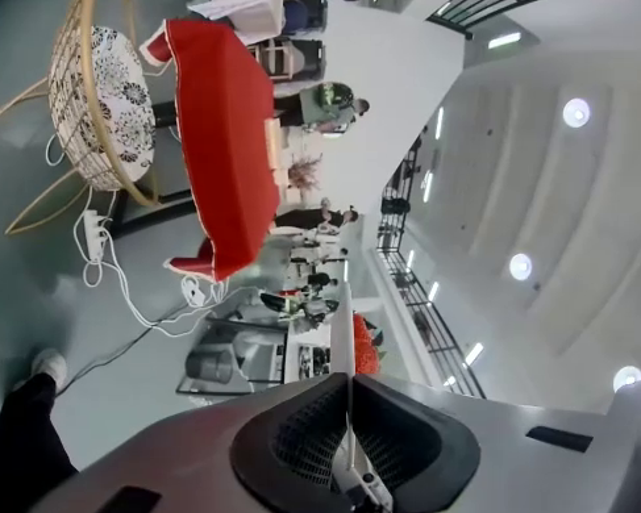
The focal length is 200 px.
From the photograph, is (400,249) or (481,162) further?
(400,249)

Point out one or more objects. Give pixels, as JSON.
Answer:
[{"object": "white plate", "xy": [341, 326]}, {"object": "strawberries", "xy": [365, 343]}]

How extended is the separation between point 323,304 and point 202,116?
1.621 m

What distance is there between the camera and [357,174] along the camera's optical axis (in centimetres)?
365.6

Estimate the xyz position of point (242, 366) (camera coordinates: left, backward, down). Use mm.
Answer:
(655, -1451, 880)

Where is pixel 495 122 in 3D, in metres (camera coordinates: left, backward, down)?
(-4.285, -3.482, -3.589)

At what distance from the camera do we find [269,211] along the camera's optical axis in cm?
92.1

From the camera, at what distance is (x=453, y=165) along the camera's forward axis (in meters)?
4.905

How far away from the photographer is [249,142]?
63.0cm

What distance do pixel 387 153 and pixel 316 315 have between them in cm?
327.1

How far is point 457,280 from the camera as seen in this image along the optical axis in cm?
510.6

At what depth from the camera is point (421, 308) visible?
4.357 meters

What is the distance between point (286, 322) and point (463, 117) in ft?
21.645

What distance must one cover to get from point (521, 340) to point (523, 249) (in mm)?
2153

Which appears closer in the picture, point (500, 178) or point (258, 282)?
point (258, 282)

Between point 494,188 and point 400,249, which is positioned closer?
point 494,188

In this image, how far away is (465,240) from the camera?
16.522 feet

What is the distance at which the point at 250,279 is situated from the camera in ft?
8.821
